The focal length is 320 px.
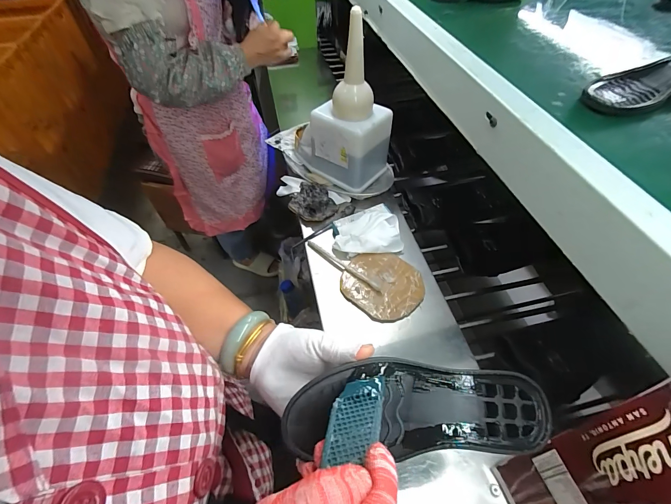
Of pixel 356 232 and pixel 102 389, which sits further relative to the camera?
pixel 356 232

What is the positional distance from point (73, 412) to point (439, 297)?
22.60 inches

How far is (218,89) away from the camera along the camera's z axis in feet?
2.413

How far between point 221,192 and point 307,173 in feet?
1.203

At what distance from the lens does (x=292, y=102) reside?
1.549 meters

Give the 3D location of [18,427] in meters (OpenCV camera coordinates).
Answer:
(-0.163, 0.090, 0.167)

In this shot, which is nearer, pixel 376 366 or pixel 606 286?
pixel 376 366

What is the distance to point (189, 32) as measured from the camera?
2.486 feet

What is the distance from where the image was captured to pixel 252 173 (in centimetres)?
113.2

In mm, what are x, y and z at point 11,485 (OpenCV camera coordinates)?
(-157, 113, 158)

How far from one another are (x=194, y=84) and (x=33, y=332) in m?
0.696

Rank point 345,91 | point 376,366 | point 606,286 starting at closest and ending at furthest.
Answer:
point 376,366, point 606,286, point 345,91

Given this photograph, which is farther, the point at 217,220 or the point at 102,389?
the point at 217,220

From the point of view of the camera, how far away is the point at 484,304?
0.899 meters

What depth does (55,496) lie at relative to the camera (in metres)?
0.168

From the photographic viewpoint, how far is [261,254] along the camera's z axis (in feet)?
4.983

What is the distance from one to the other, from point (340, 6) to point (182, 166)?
89.8 cm

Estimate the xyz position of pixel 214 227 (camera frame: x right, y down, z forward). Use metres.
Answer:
(-0.435, -0.088, 1.165)

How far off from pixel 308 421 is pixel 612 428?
0.269 metres

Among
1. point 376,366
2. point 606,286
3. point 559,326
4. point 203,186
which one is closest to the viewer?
point 376,366

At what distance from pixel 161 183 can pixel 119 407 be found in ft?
4.276

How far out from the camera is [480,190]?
0.793 m

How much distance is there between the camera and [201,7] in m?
0.754
